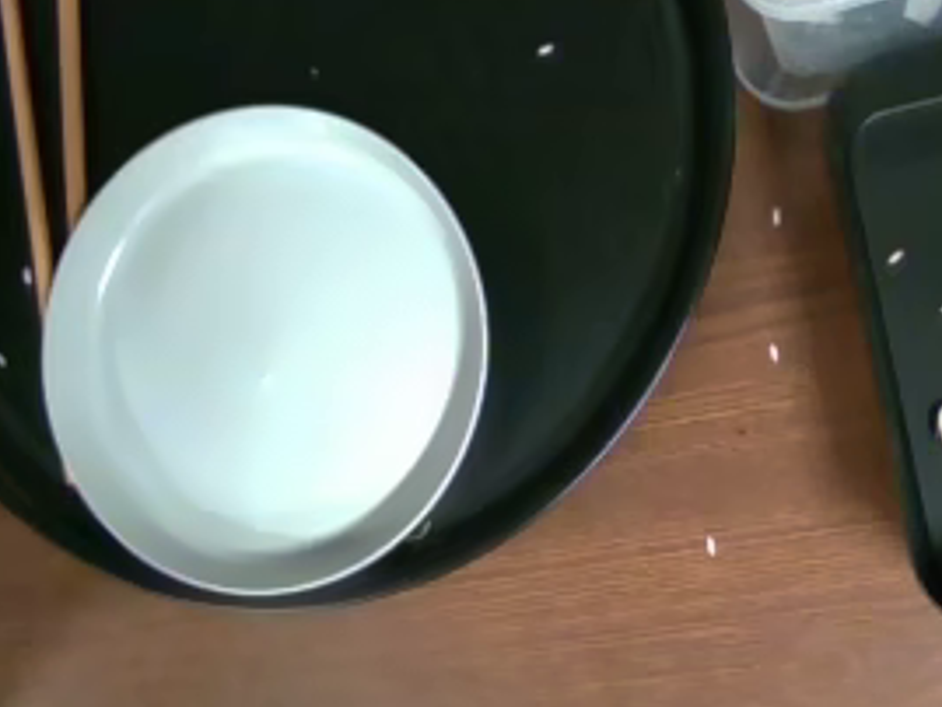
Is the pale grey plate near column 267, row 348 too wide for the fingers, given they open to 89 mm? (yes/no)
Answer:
yes
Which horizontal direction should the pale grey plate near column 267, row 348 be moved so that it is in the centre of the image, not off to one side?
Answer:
right
